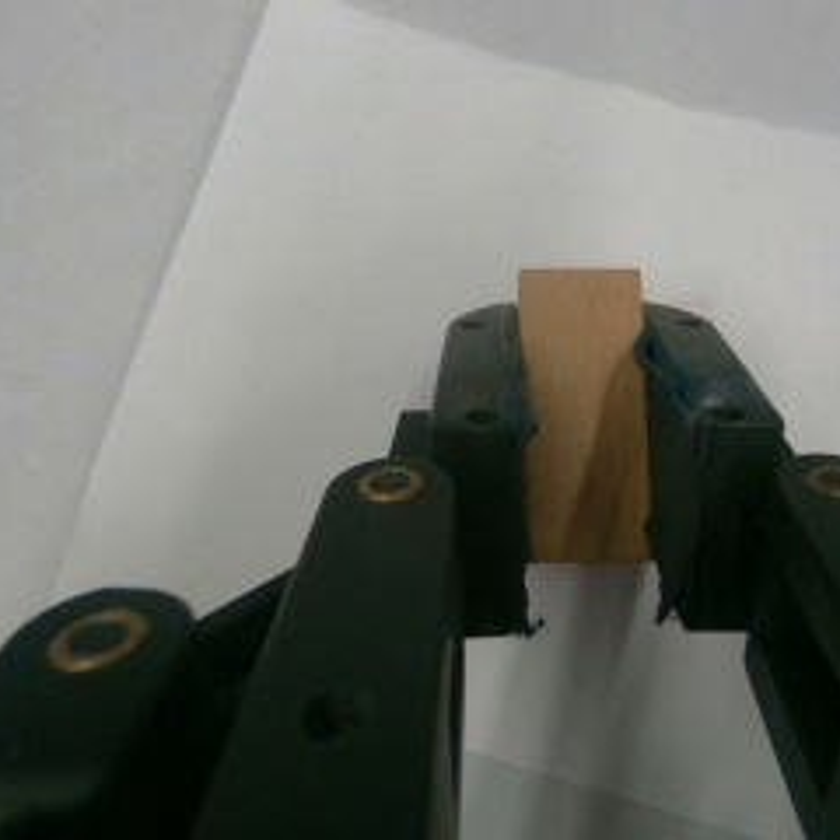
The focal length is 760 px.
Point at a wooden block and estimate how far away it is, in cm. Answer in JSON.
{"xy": [579, 306], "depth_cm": 10.0}
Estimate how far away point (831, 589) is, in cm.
6.5
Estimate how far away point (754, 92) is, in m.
0.122
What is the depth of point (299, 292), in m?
0.116
